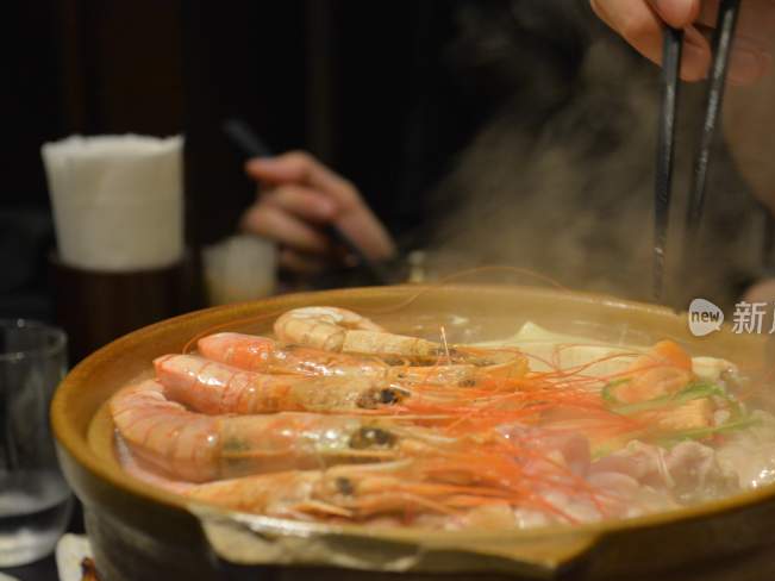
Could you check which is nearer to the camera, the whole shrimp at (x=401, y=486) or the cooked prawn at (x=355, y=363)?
whole shrimp
